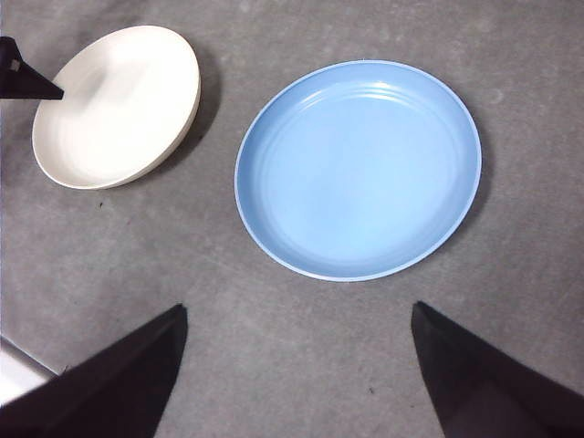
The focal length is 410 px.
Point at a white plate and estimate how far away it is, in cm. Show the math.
Position in the image: (126, 109)
Edges: (49, 177), (185, 41)
Span in the image = √((185 - 49)² + (177 - 41)²) = 192 px
True span ≈ 19.6 cm
Depth = focal length × true span / span in the image = 410 × 19.6 / 192 = 41.9 cm
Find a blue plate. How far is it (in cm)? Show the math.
Position in the image: (358, 168)
Edges: (235, 170), (479, 170)
Span in the image = 479 - 235 = 244 px
True span ≈ 19.7 cm
Depth = focal length × true span / span in the image = 410 × 19.7 / 244 = 33.1 cm
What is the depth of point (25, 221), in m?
0.443
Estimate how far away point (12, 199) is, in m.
0.461
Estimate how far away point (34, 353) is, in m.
0.379
